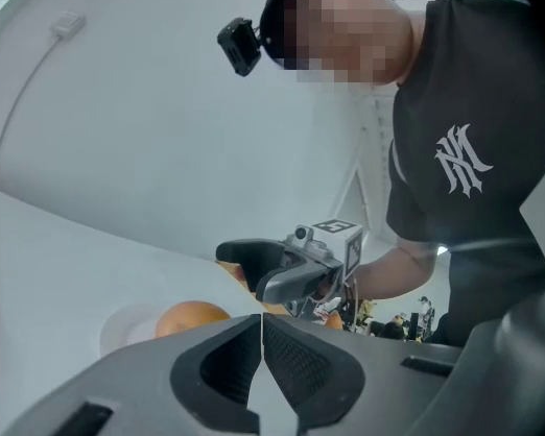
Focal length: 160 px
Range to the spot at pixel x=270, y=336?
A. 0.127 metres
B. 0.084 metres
B.
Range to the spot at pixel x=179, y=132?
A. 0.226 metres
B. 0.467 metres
B.
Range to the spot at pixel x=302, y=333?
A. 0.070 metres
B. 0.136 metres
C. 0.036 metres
A.
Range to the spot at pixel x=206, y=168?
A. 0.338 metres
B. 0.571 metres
B.
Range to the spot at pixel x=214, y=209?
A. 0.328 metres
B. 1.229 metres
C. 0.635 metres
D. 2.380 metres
C.
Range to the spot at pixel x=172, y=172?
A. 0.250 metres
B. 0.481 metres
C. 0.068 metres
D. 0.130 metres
B.
